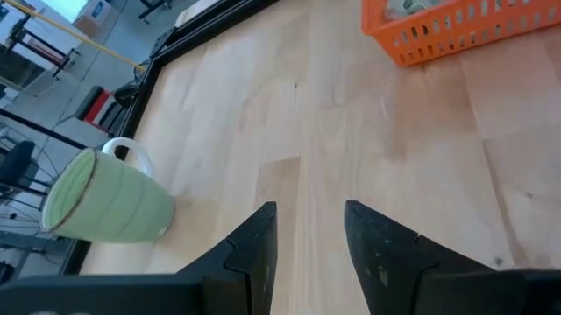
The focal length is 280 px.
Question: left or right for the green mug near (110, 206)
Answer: left

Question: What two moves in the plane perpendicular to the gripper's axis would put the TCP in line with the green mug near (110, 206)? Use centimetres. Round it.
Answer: left by 17 cm, then down by 7 cm

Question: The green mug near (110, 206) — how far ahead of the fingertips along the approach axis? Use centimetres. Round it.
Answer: 14 cm

